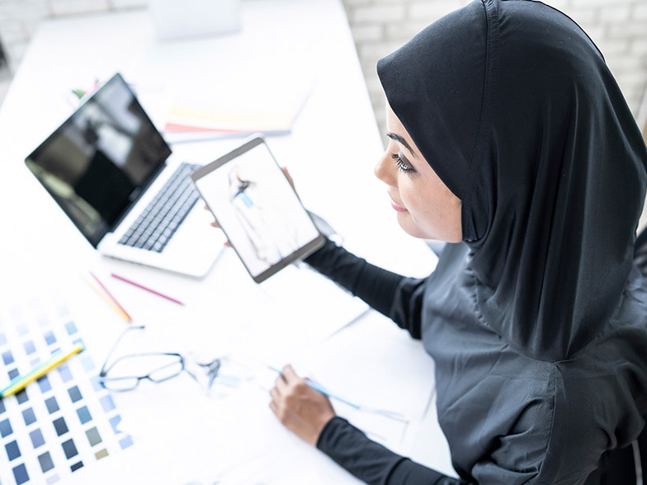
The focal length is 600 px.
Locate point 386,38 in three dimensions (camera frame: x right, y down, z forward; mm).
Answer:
(215, -696, 2027)

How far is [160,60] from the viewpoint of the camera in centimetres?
157

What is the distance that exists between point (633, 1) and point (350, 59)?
3.60 ft

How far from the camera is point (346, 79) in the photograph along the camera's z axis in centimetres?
148

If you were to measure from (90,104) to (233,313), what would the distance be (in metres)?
0.48

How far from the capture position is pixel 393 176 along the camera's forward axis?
82cm

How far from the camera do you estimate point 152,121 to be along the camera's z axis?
1282 millimetres

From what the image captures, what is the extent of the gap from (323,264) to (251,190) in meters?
0.18

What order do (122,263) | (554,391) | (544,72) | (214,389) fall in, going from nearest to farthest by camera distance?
1. (544,72)
2. (554,391)
3. (214,389)
4. (122,263)

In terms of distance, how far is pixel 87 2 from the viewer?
5.75 feet

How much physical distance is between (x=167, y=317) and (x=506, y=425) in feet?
1.89

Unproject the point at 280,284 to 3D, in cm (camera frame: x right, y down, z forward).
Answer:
(-8, 8, 107)

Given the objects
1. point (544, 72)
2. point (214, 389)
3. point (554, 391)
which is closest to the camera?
point (544, 72)

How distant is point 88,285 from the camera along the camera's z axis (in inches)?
42.4

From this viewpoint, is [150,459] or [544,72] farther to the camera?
[150,459]

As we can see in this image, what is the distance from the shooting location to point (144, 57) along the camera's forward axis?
1.59 metres

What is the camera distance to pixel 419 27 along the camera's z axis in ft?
6.58

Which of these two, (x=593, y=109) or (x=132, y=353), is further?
(x=132, y=353)

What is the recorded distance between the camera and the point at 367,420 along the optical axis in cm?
88

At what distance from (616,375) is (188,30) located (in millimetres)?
1381

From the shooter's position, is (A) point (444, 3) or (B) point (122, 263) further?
(A) point (444, 3)

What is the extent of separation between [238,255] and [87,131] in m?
0.38

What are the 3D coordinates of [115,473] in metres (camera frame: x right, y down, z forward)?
(-0.29, 0.32, 0.82)
